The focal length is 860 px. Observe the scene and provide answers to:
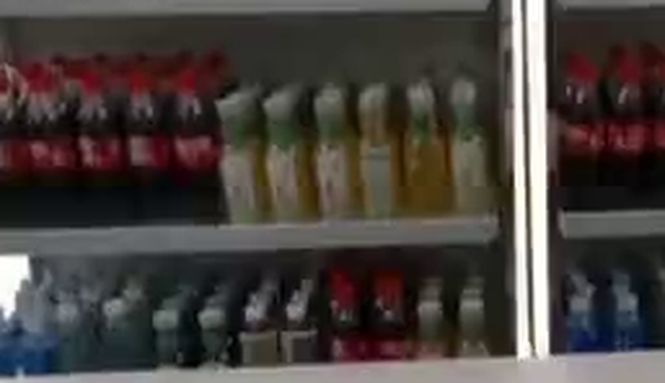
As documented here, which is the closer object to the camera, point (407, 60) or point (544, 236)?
point (544, 236)

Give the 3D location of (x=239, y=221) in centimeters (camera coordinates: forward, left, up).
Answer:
(143.6, 14.0, -5.0)

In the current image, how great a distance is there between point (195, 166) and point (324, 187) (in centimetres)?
20.1

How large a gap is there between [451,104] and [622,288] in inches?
16.94

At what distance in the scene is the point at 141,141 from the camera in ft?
4.720

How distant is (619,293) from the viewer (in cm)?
139.6

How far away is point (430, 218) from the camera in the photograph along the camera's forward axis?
1.378m

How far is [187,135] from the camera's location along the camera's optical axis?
1.432m

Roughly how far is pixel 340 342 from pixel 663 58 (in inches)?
28.33

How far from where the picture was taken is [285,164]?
1.413 metres

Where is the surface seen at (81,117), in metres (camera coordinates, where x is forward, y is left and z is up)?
(1.454, 0.369, 0.105)

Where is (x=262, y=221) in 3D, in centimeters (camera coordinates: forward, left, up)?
(143.1, 10.4, -5.0)

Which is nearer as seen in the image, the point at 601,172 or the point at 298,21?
the point at 601,172

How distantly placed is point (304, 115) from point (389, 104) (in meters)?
0.138

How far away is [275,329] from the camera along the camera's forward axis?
4.745ft

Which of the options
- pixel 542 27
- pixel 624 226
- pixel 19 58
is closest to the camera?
pixel 542 27

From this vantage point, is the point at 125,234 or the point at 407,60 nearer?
the point at 125,234

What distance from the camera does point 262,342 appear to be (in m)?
1.446

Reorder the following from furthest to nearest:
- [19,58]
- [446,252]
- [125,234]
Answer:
[19,58], [446,252], [125,234]

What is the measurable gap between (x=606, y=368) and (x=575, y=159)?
77.4cm

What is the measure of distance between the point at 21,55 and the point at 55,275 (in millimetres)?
411

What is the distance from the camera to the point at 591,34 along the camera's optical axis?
5.158 ft

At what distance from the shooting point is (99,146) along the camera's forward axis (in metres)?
1.449
